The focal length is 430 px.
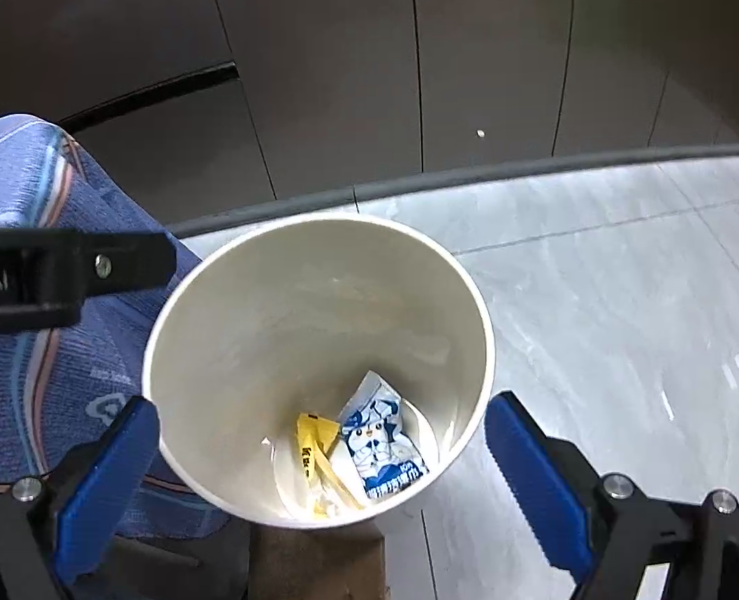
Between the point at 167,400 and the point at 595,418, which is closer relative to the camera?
the point at 167,400

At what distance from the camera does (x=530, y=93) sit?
31.87 inches

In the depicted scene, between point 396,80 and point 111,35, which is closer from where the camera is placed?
point 111,35

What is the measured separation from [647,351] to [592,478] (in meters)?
0.800

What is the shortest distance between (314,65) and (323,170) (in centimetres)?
24.9

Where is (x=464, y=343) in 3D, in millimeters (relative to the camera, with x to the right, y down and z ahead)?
(58, 26, 256)

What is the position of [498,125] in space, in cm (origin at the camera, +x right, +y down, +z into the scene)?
(29.4, -38.1, 87.2)

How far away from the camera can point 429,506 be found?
59.7 centimetres

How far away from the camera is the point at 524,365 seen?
72.2 centimetres

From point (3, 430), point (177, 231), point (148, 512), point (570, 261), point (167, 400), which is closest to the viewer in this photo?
point (3, 430)

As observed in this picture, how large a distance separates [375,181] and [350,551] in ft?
2.554

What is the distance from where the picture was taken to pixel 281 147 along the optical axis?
834 millimetres

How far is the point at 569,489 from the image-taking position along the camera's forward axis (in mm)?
73

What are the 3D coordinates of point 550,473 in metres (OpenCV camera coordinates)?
(0.038, 0.036, 0.079)

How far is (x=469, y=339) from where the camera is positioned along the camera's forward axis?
0.249 metres

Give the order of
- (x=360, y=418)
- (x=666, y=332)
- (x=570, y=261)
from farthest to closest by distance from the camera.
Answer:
(x=570, y=261) > (x=666, y=332) > (x=360, y=418)

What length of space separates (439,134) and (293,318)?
0.689m

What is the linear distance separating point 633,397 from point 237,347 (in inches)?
27.12

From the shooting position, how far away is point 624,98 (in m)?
0.835

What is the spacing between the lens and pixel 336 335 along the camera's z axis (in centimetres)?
36.3

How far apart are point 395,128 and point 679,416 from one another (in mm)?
804

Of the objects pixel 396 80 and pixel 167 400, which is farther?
pixel 396 80

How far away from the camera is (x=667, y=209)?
907mm
